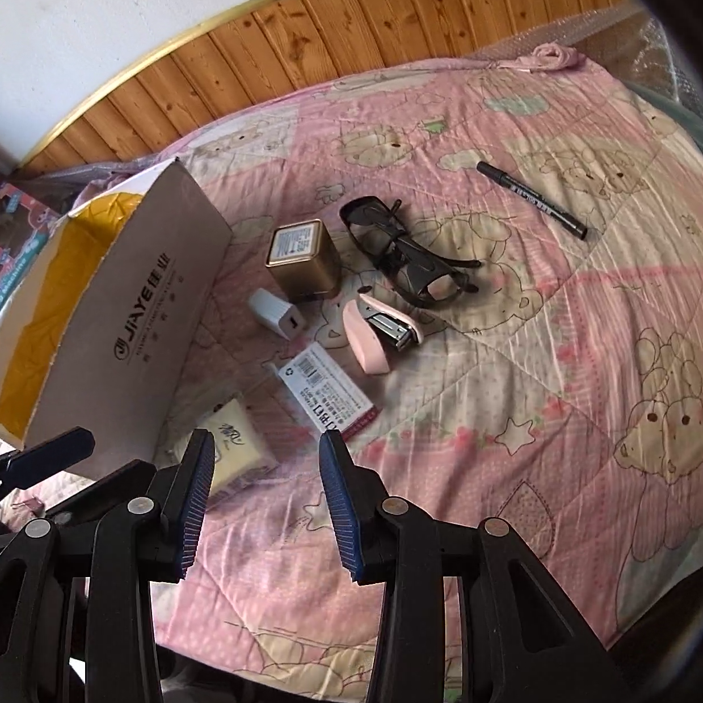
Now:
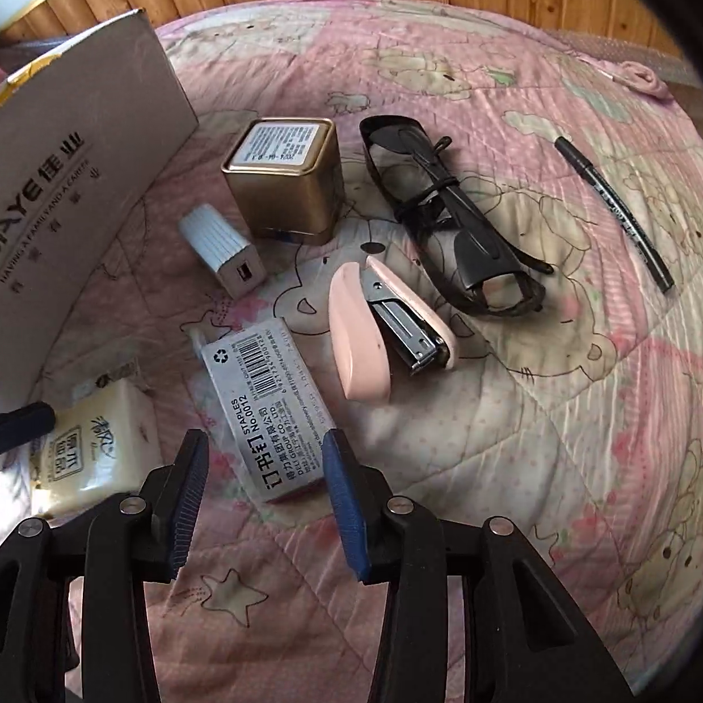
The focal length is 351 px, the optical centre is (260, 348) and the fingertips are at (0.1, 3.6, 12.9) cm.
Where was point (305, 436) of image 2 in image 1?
[344, 398]
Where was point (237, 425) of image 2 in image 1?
[307, 406]
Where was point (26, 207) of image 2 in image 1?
[145, 305]
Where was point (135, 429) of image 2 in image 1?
[251, 425]
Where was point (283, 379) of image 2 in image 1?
[326, 373]
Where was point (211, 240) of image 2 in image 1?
[270, 308]
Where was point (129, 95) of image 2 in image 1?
[187, 221]
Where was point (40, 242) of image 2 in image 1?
[157, 327]
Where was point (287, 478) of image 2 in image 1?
[339, 423]
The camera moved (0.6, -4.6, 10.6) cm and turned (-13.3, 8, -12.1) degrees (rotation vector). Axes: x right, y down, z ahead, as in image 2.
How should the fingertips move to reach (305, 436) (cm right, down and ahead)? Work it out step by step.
Match in image 1: (344, 398)
Lens distortion: small
Corrected for the turn = (344, 398) rotated by (13.3, -8, 12.1) degrees = (290, 327)
Parallax in y = 327 − 436 = -109 px
Pixels from centre = 327 − 348 = -21 px
Depth = (focal length × move down − pixels from centre × move ahead) ÷ parallax = (351 × (-4.6) − (-21) × 10.6) ÷ (-109) = (-1614.6 − (-222.6)) ÷ (-109) = -1392 ÷ (-109) = 12.8 cm
Right of the camera = (x − centre x) × depth ÷ focal length = (305 − 260) × 12.8 ÷ 351 = 1.6 cm
Down from the camera = (y − centre y) × depth ÷ focal length = (436 − 348) × 12.8 ÷ 351 = 3.2 cm
Offset = (right, down, depth) − fingertips = (1.6, 3.2, 12.8) − (0.1, 3.6, 12.9) = (1.5, -0.4, -0.1) cm
Is that point where the fingertips would close? yes
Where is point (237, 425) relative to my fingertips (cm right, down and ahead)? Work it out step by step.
Match in image 1: (307, 406)
Lens distortion: small
Corrected for the turn = (307, 406) rotated by (13.3, -8, 12.1) degrees = (253, 328)
Parallax in y = 328 − 425 = -97 px
Pixels from centre = 328 − 348 = -20 px
Depth = (focal length × move down − pixels from centre × move ahead) ÷ parallax = (351 × (-4.6) − (-20) × 10.6) ÷ (-97) = (-1614.6 − (-212)) ÷ (-97) = -1402.6 ÷ (-97) = 14.5 cm
Right of the camera = (x − centre x) × depth ÷ focal length = (237 − 260) × 14.5 ÷ 351 = -1.0 cm
Down from the camera = (y − centre y) × depth ÷ focal length = (425 − 348) × 14.5 ÷ 351 = 3.2 cm
Offset = (right, down, depth) − fingertips = (-1.0, 3.2, 14.5) − (0.1, 3.6, 12.9) = (-1.1, -0.4, 1.6) cm
Is that point where the fingertips would close? no
